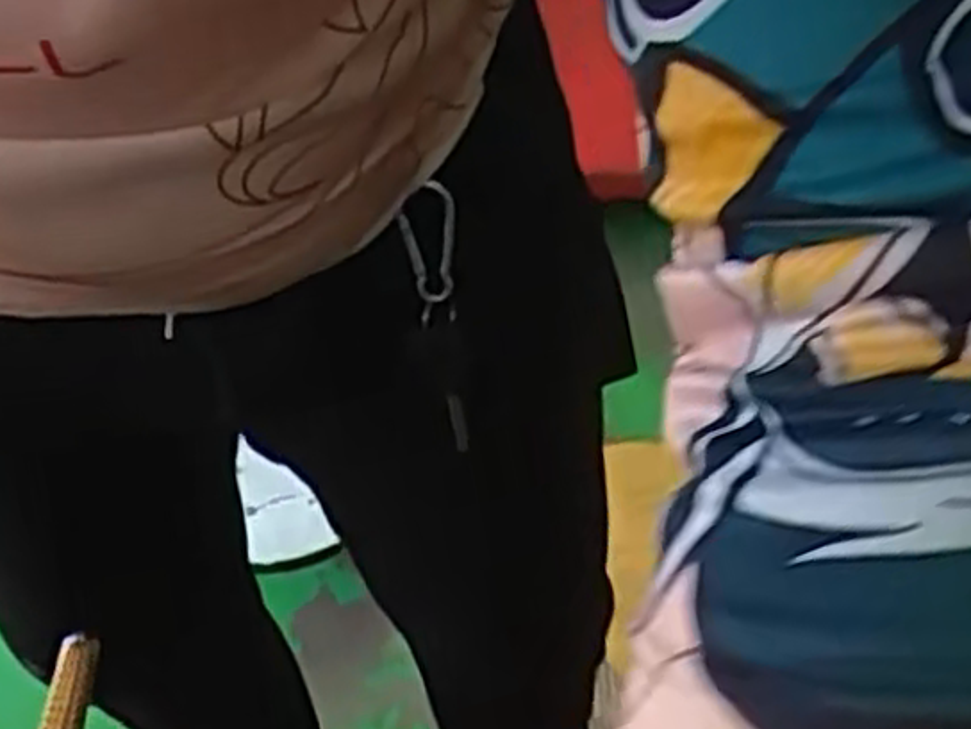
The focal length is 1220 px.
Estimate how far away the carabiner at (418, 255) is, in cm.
53.9
